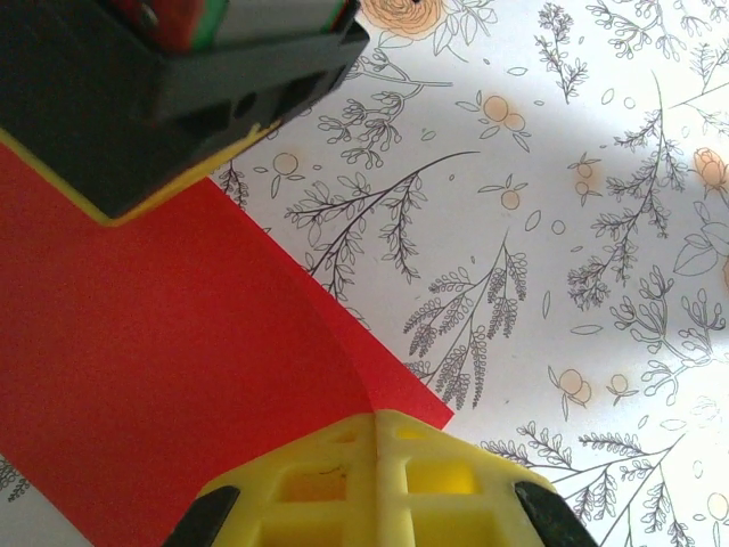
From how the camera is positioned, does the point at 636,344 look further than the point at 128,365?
Yes

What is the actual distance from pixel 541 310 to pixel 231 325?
0.11m

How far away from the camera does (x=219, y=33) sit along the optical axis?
51mm

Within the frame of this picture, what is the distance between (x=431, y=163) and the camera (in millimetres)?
177

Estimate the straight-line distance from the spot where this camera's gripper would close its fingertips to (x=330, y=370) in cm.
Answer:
5.6

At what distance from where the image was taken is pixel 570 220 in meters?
0.18

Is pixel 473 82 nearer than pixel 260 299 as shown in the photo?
No

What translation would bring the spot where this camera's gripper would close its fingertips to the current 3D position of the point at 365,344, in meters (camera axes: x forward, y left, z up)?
(0.059, 0.003, 0.010)

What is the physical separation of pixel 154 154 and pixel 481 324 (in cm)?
12.1

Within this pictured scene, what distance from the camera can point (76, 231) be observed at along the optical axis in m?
0.14

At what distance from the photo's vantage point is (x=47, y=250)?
0.14 meters

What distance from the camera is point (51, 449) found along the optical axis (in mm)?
127

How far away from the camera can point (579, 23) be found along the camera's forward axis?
0.700ft

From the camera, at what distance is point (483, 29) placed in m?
0.20

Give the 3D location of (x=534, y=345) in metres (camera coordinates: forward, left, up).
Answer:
(0.164, -0.062, -0.027)

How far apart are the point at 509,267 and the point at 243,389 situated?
0.11 m

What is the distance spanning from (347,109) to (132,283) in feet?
0.33

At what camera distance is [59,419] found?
0.13m

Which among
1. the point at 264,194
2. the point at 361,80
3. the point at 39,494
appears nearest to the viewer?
the point at 39,494

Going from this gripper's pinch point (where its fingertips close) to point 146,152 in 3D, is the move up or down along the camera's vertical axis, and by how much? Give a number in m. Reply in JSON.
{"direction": "up", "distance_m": 0.057}

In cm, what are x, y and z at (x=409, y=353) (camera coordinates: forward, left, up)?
(15.5, -1.4, -2.8)

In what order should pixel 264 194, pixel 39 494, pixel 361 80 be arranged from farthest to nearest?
pixel 361 80, pixel 264 194, pixel 39 494

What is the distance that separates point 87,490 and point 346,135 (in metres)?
0.14

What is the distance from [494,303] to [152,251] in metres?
0.12

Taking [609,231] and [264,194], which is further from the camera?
[609,231]

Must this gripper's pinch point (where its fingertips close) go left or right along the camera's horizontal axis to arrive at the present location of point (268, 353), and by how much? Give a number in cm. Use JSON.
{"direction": "left", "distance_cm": 3.5}

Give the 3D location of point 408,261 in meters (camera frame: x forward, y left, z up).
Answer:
(0.164, -0.015, 0.005)
